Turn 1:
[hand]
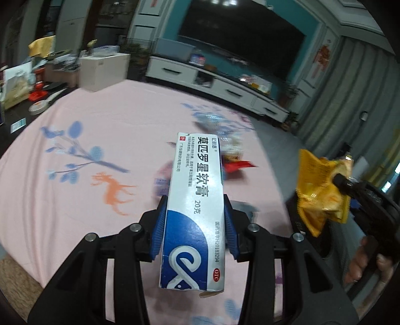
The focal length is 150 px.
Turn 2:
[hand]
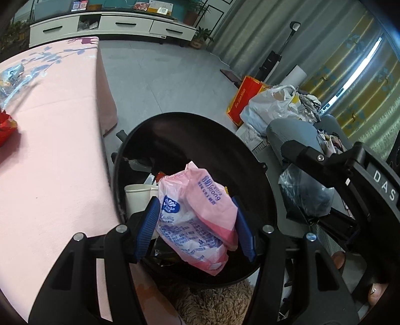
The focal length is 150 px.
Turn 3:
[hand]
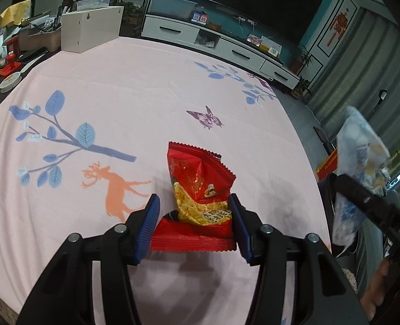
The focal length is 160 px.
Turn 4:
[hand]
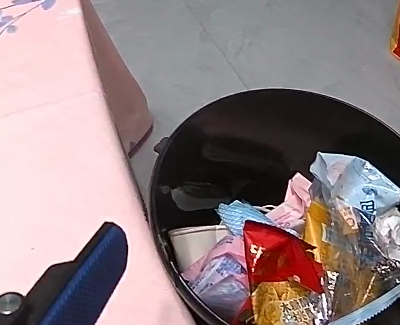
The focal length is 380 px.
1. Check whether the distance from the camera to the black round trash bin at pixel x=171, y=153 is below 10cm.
no
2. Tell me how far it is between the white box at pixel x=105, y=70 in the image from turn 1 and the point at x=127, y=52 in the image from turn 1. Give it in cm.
168.2cm
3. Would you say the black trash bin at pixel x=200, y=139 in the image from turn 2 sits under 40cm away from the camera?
yes
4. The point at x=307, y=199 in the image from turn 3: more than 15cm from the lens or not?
yes
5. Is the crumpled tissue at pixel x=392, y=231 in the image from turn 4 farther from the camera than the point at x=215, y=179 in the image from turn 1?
yes
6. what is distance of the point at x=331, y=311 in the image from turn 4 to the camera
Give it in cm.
23.0cm
